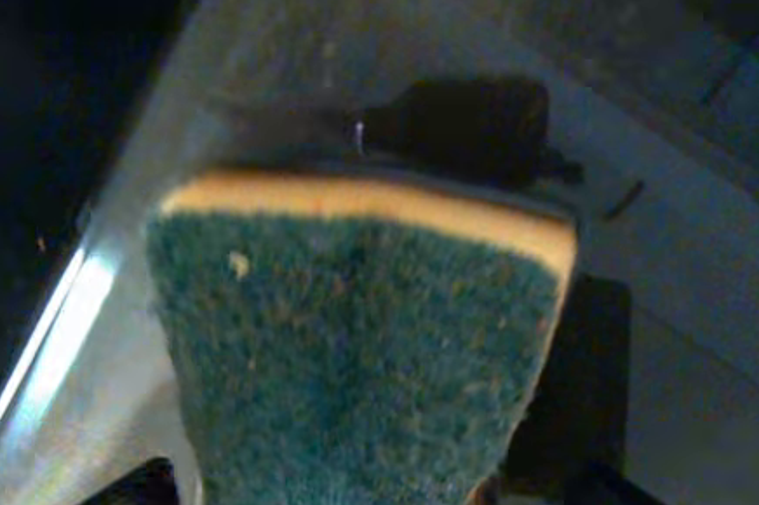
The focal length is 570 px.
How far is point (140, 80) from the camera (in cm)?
9.2
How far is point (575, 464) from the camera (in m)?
0.102
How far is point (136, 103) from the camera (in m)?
0.094
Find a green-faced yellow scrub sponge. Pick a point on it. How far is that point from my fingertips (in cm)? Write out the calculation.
Where the fingertips would meet: pixel (367, 490), depth ≈ 9.5 cm
Green-faced yellow scrub sponge: pixel (354, 394), depth ≈ 7.2 cm
Ahead = object depth - fingertip depth = 7.2 - 9.5 = -2.3 cm
Right of the fingertips ≈ -0.1 cm
Down from the fingertips ≈ -2.0 cm
Total distance = √(ahead² + right² + down²) = √((-2.3)² + (-0.1)² + (-2.0)²) = 3.0 cm
